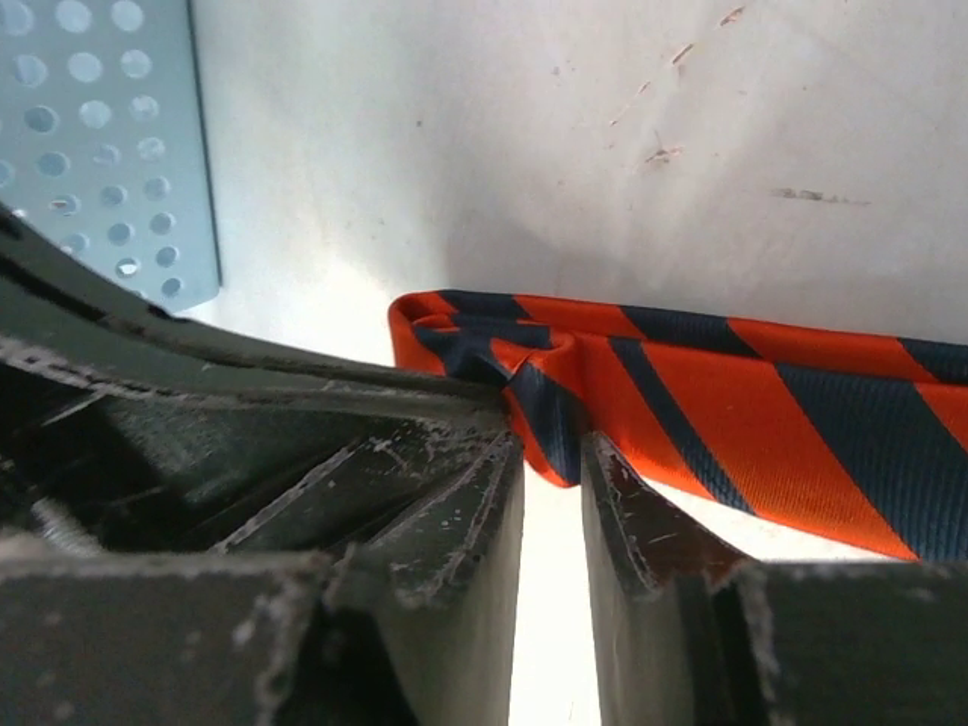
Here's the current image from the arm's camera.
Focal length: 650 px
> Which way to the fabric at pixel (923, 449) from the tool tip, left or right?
right
